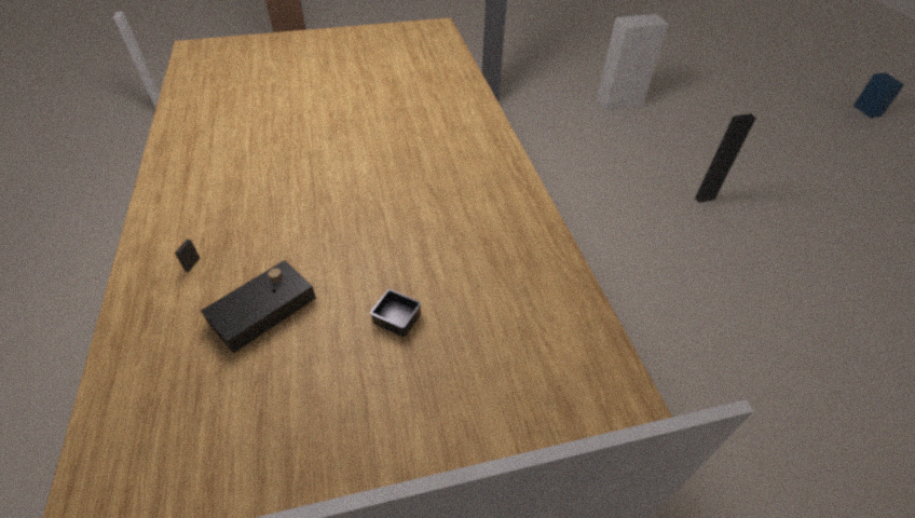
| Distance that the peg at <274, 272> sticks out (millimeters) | 19 |
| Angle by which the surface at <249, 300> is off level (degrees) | 0 |
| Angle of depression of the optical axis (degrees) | 47 |
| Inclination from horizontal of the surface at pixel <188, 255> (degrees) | 90 |
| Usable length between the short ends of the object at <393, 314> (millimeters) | 78 |
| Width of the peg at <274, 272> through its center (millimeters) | 26 |
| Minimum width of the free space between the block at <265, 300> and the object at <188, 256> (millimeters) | 164 |
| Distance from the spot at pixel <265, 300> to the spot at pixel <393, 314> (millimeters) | 274 |
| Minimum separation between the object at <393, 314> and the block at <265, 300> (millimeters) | 148 |
